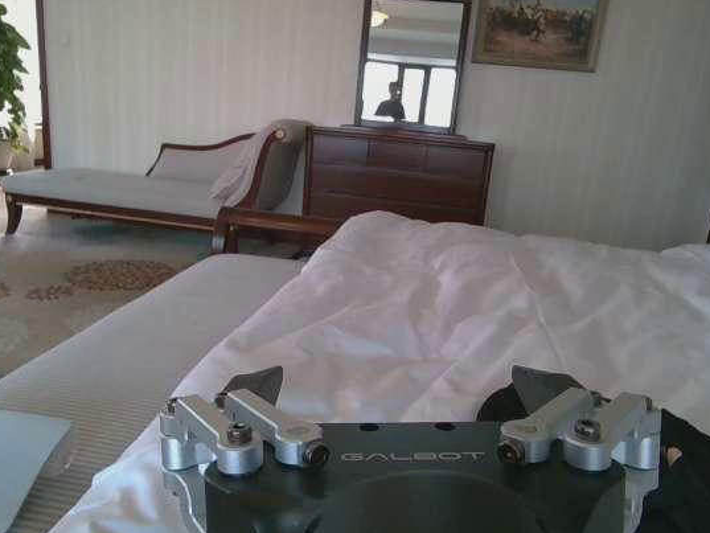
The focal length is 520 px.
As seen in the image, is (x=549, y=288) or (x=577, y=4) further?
(x=577, y=4)

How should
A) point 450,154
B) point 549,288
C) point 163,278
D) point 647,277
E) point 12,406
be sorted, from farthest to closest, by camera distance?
1. point 450,154
2. point 163,278
3. point 647,277
4. point 549,288
5. point 12,406

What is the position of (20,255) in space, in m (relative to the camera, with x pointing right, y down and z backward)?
(-1.882, -0.060, -2.964)

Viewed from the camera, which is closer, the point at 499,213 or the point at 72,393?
the point at 72,393

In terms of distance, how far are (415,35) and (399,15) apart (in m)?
0.16

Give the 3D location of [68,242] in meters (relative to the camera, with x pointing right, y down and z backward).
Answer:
(-1.786, -0.149, -3.277)

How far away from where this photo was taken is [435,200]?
317.3 centimetres

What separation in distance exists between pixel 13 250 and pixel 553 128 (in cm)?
340.3

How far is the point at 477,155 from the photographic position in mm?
3078

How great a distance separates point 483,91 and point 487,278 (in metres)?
2.65

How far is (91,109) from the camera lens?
12.575 ft

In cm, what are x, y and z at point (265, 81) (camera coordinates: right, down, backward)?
(-62.0, -128.2, -360.0)

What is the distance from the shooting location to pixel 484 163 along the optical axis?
308.4 centimetres

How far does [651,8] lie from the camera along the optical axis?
3139mm

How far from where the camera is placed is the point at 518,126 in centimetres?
343.4

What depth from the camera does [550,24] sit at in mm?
3239

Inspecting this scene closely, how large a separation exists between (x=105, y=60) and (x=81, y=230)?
1.25 meters

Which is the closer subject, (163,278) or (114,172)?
(163,278)

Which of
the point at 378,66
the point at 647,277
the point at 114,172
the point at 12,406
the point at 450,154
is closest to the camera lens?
the point at 12,406

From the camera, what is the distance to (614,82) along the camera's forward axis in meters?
3.28

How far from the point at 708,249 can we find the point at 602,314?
0.87m

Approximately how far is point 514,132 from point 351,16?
1.33 m

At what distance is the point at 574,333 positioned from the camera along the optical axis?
849 mm
